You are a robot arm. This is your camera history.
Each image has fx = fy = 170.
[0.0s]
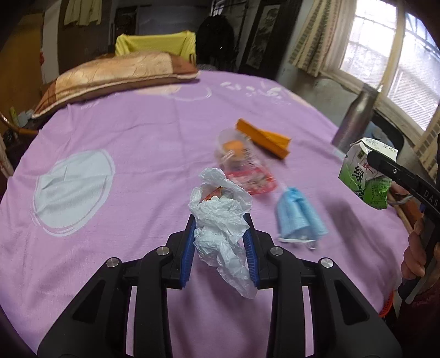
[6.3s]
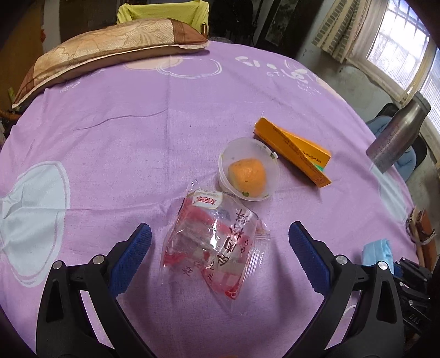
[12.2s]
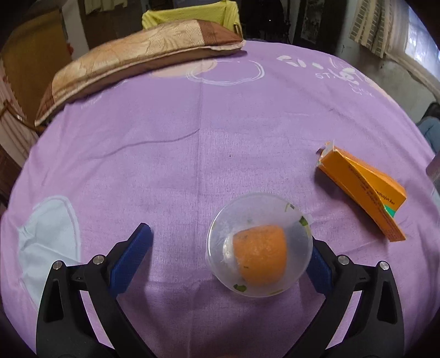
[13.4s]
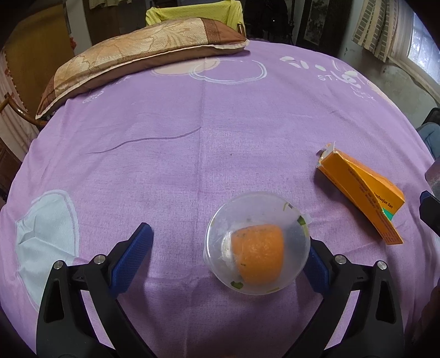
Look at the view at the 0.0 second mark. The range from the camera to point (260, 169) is 196 mm.
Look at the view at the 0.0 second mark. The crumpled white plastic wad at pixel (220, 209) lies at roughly 106 mm from the camera.
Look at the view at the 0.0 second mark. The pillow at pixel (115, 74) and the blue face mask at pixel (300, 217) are 578 mm apart.
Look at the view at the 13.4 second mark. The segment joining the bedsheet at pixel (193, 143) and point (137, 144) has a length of 62 mm.
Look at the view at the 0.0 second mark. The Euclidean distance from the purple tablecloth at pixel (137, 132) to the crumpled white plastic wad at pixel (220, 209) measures 250 mm.
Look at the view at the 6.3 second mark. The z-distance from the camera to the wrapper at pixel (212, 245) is 95 mm.
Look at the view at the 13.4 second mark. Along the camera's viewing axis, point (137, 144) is 161 mm out.
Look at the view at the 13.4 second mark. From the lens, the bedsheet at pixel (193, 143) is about 159 mm away.
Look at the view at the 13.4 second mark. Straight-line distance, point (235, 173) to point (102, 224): 121 mm.
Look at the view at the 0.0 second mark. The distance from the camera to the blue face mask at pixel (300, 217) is 168 mm.
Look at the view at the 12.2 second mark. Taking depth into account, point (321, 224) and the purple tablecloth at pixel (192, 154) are 125 mm apart.
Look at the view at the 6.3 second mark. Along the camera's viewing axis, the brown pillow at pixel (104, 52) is 249 mm out.
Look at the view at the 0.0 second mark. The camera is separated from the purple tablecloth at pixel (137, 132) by 276 mm.
